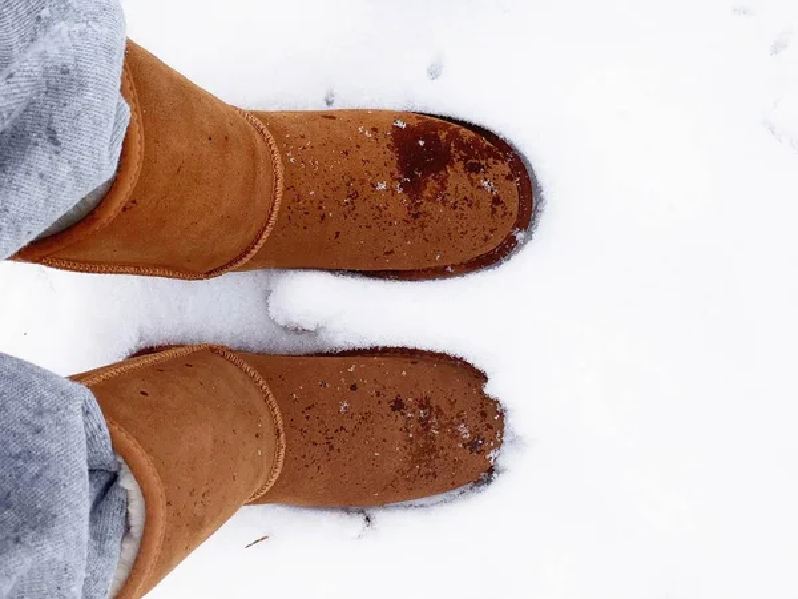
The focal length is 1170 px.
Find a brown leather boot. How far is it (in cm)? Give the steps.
Position in the image: (291, 191)
Edges: (28, 246), (531, 195)
Size in the image = √((531 − 28)² + (246 − 195)²) = 506 px
Actual size ≈ 30.0 cm
Depth = focal length × actual size / size in the image = 1170 × 30.0 / 506 = 69.4 cm
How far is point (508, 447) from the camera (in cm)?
78.8
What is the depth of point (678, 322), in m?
0.777
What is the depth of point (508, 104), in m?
0.790
